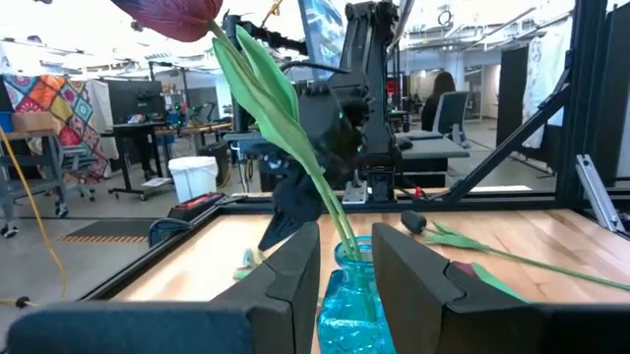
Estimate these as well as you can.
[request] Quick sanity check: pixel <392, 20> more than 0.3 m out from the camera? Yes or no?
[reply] Yes
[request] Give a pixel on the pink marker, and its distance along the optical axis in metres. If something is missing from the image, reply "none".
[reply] none
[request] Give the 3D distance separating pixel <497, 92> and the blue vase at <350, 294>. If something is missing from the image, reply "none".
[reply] Best guess: 5.6 m.
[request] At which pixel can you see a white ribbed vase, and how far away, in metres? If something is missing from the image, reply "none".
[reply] none
